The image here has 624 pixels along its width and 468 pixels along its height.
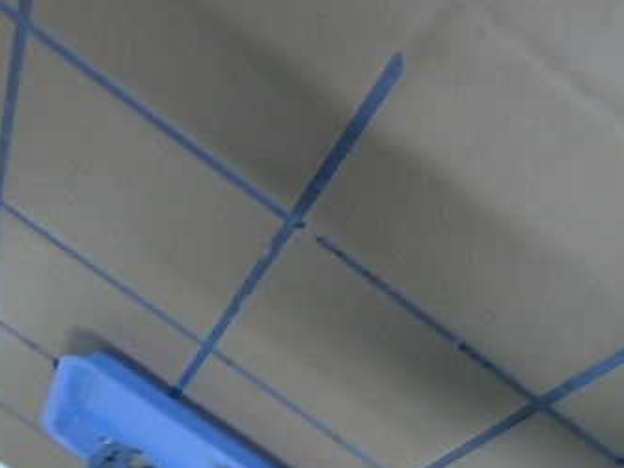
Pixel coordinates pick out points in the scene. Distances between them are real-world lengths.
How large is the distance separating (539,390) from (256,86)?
12.16 inches

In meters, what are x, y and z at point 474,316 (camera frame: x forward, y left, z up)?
(0.627, -0.119, -0.060)

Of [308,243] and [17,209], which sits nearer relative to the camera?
[308,243]

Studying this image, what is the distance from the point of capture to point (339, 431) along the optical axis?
0.83 meters

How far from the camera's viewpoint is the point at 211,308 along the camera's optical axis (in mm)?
793

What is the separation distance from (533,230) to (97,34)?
0.33m

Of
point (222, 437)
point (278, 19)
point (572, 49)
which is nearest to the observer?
point (572, 49)

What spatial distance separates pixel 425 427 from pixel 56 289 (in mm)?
410

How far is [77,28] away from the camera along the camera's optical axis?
63.2 cm

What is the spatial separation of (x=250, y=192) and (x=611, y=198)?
0.900 feet

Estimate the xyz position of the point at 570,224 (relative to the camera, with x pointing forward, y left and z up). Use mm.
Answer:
(527, -161, 6)

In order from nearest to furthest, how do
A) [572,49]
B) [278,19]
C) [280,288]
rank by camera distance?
[572,49]
[278,19]
[280,288]

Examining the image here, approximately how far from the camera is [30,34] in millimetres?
661

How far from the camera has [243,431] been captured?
93.0 cm

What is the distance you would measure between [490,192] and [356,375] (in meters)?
0.27

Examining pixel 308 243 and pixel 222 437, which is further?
pixel 222 437

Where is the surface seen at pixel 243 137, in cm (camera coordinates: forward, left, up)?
(62.2, 4.8, 6.8)

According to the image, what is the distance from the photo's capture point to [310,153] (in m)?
0.60

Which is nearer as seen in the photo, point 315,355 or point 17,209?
point 315,355

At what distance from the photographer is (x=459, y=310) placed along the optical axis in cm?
62.9

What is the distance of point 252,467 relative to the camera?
3.062ft

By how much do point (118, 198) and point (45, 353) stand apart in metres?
0.36

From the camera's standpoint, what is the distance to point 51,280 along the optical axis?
903mm
